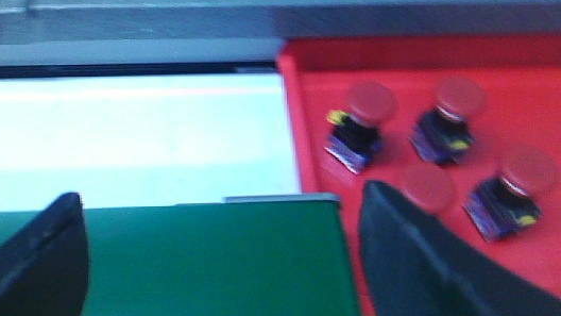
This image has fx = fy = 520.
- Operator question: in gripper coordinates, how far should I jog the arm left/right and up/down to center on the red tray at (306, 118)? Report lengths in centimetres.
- 7.3 cm right, 11.9 cm down.
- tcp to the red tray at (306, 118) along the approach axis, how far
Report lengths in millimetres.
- About 322 mm.
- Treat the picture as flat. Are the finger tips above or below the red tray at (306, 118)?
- Below.
